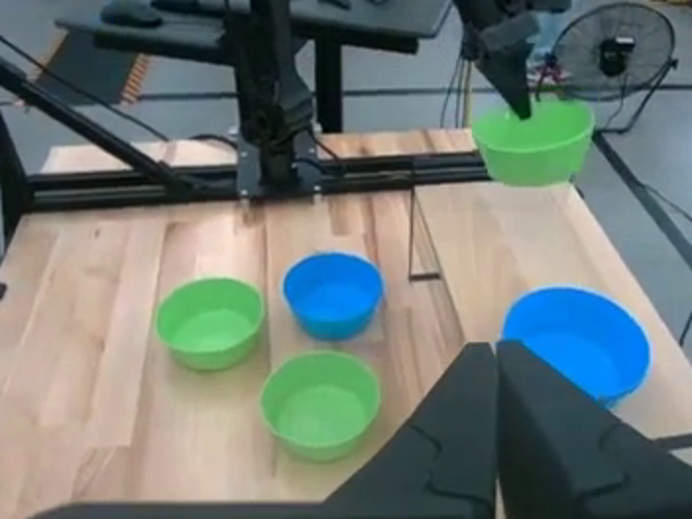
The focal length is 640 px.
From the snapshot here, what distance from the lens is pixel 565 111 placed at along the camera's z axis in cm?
63.2

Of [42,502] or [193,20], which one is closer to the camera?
[42,502]

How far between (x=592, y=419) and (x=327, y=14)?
121.5cm

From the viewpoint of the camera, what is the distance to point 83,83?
10.244ft

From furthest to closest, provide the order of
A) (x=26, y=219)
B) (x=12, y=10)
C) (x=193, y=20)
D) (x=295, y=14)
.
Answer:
(x=12, y=10) → (x=193, y=20) → (x=295, y=14) → (x=26, y=219)

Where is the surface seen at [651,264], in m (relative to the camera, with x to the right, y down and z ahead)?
(1.080, 0.018, 2.126)

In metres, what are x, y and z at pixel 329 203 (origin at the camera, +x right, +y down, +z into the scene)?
(-0.022, -0.085, 0.978)

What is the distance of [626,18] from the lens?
2644 millimetres

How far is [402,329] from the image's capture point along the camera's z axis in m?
0.777

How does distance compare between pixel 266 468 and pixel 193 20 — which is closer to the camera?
pixel 266 468

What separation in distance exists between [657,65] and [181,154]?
8.162 feet

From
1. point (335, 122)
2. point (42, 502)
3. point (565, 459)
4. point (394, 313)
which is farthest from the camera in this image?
point (335, 122)

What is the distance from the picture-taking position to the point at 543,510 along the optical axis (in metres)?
0.072

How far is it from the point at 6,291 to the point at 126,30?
680 millimetres

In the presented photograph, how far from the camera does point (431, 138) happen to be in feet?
3.694

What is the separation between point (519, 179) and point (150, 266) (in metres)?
0.502

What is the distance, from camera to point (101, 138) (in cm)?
91.0

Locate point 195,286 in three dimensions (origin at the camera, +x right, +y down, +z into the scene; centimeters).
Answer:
(-17.4, 3.2, 78.8)

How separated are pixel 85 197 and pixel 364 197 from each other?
399 millimetres

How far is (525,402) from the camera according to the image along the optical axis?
7.9 centimetres

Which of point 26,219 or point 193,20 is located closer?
point 26,219

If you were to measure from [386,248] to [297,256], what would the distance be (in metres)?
0.122

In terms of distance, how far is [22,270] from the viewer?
869 mm
